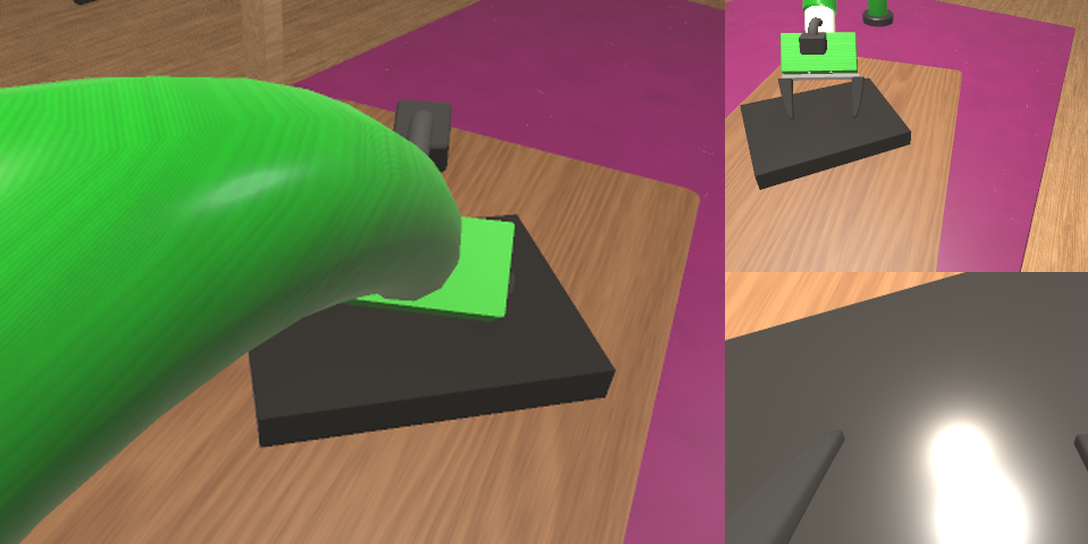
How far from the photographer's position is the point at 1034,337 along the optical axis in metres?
0.12

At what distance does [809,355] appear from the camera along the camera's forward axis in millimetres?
136

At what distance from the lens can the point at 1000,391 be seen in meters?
0.12

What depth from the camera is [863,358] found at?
13.1 centimetres

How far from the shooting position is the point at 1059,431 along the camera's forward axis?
0.11 metres

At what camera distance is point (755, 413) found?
136 mm
